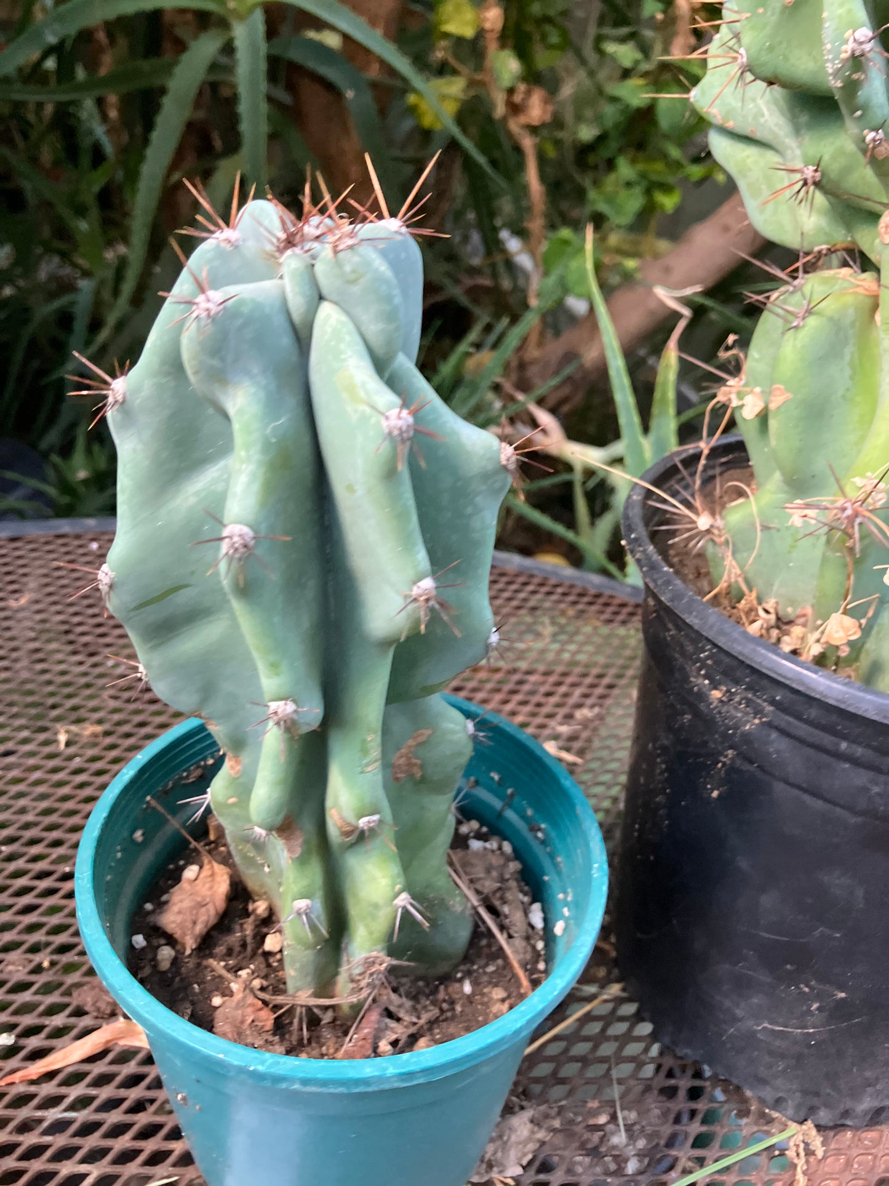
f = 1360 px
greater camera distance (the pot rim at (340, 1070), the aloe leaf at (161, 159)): the aloe leaf
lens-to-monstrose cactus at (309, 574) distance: 0.36 meters
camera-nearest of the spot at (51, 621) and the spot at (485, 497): the spot at (485, 497)
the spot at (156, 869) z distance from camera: 0.47 meters
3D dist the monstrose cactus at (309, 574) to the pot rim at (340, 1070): 0.13 meters
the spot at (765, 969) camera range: 0.47 meters
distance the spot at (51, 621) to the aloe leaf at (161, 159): 0.27 meters
